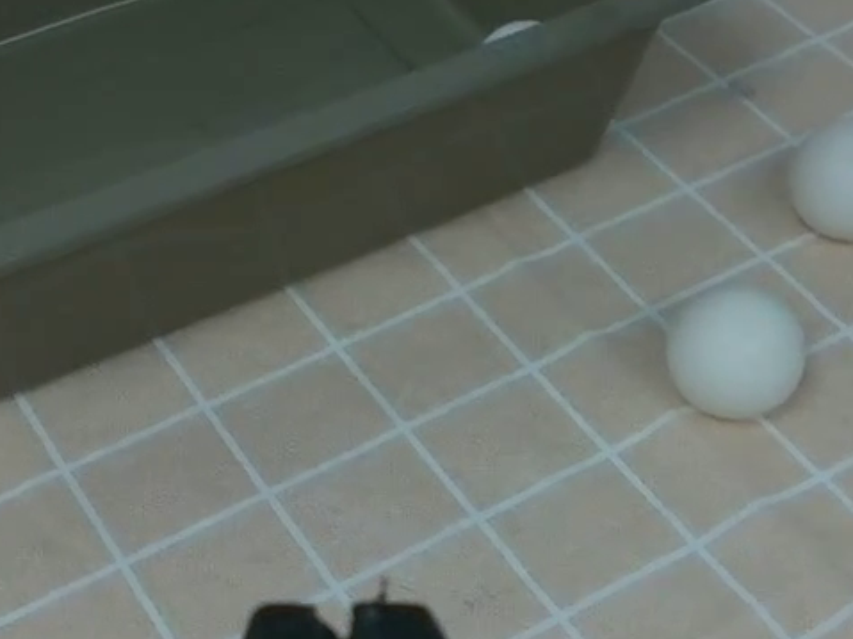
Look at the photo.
How broad is the white table tennis ball at (x=732, y=342)? Round it. Write numbers in words.
Four centimetres
Need depth of the white table tennis ball at (x=732, y=342) from the camera. Round it. Write numbers in words.
Forty-eight centimetres
